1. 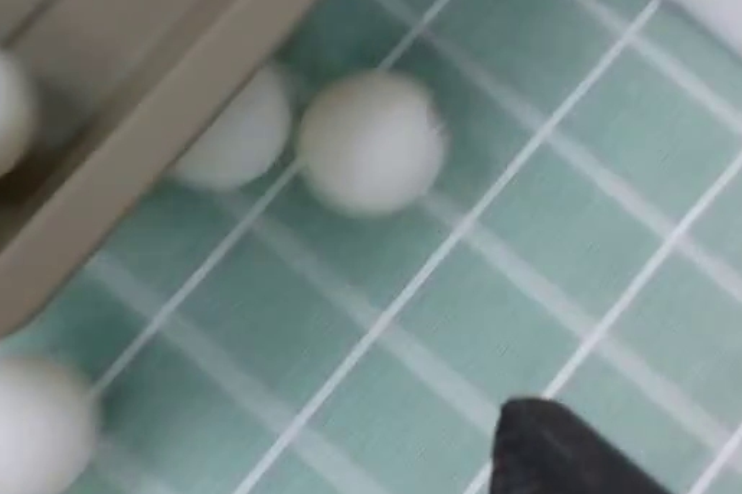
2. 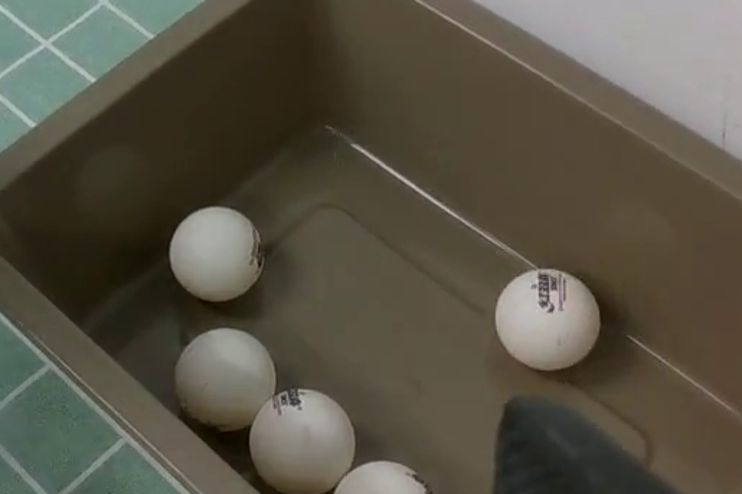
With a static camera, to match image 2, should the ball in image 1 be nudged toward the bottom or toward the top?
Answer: toward the bottom
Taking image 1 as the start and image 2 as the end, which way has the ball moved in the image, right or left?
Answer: right
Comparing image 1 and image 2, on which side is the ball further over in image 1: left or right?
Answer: left
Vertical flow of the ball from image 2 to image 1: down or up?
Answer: up
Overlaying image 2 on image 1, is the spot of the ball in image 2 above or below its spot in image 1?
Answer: below
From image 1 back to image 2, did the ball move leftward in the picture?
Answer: no
